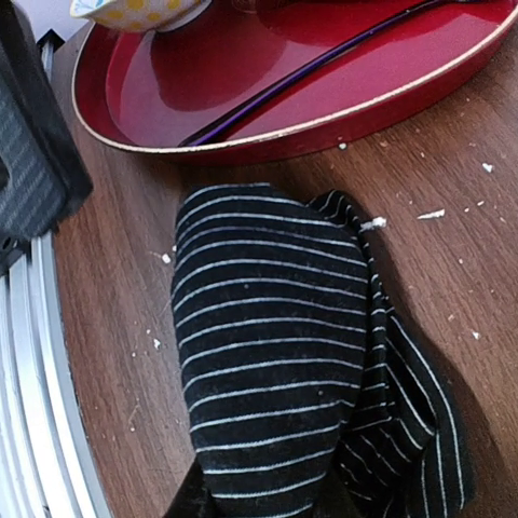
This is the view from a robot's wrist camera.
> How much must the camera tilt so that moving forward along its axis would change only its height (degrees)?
29
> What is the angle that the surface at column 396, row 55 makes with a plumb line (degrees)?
88
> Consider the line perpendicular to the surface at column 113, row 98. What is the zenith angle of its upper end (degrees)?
37
